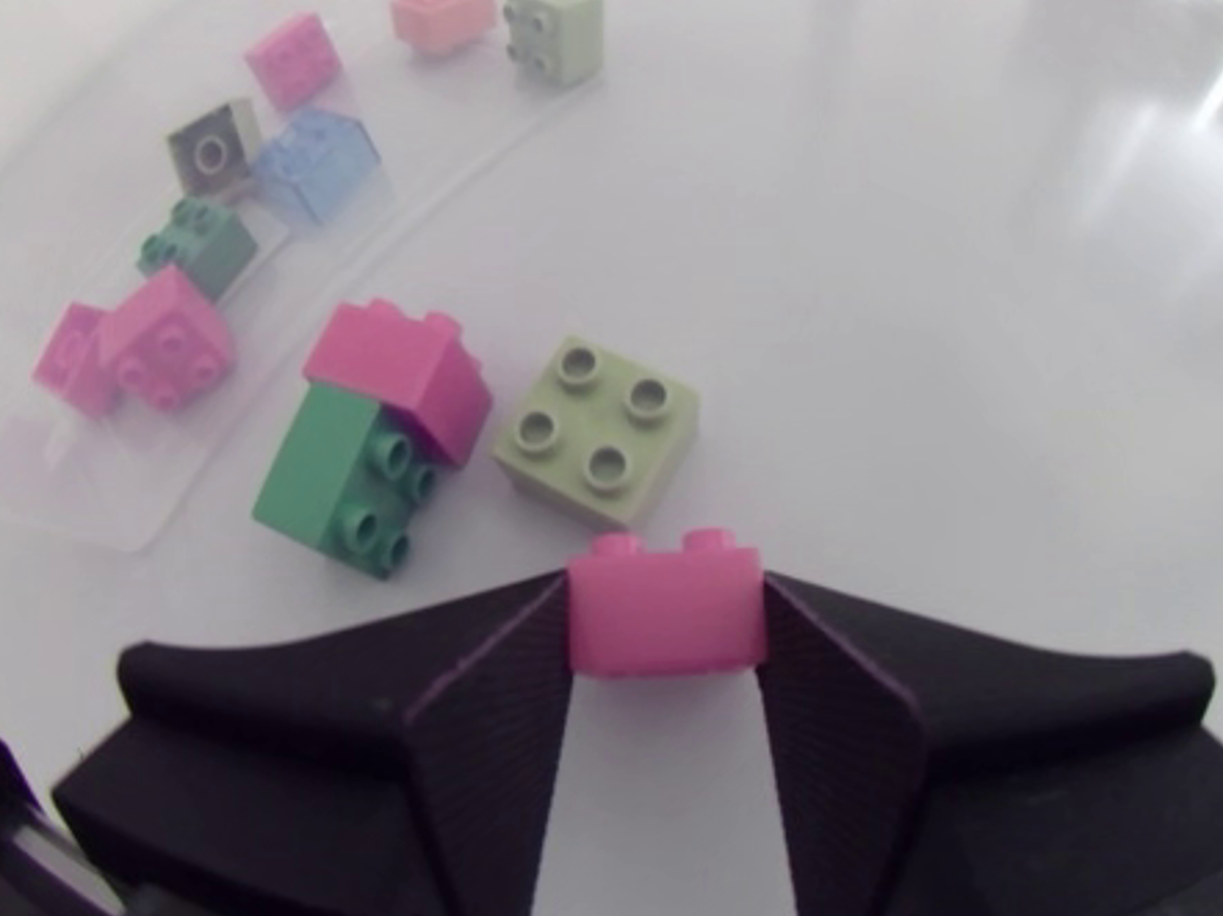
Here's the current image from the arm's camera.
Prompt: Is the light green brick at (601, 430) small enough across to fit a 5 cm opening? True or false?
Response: true

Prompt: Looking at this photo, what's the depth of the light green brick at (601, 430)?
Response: 12.3 cm, roughly.

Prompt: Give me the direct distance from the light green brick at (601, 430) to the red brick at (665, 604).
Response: Close to 4.1 cm.

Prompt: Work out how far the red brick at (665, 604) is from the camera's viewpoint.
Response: It's roughly 9.5 cm from the lens.

